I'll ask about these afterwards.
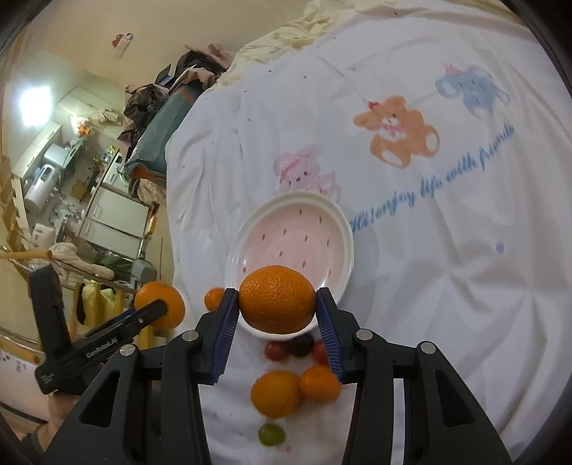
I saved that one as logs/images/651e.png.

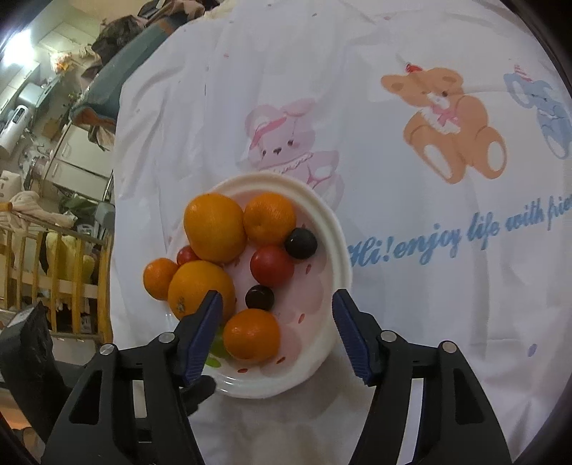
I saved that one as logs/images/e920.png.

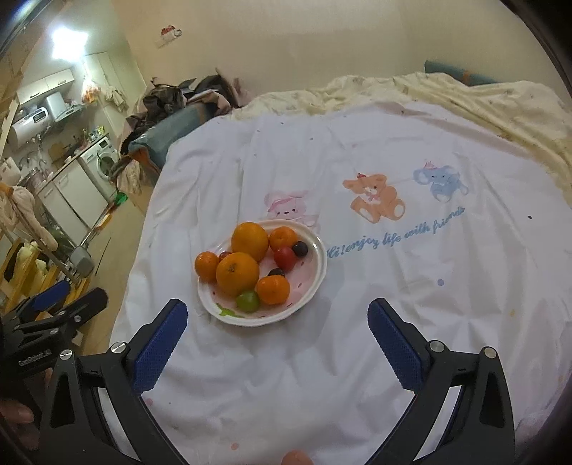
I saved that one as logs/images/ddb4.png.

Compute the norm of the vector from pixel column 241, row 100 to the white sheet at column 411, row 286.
~139.3 cm
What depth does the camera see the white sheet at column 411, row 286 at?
~24.7 cm
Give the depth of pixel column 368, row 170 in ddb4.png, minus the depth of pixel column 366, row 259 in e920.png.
28.0 cm
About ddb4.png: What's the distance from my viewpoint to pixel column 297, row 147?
~56.6 cm
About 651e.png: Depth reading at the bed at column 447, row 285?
~16.1 cm
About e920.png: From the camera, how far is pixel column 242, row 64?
~25.4 cm
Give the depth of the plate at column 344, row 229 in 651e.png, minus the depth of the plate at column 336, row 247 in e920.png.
9.7 cm
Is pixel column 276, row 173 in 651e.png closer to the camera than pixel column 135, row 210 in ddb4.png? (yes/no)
Yes
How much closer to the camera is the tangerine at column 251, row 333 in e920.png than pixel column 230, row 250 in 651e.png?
20.4 cm
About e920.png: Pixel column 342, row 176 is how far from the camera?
~16.5 cm
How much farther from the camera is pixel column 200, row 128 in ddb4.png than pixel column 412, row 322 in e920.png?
57.8 cm
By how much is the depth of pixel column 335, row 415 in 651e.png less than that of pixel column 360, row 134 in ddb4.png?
37.2 cm
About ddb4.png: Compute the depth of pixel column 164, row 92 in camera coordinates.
~69.0 cm
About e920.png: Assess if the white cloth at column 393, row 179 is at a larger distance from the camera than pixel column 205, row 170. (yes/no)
No
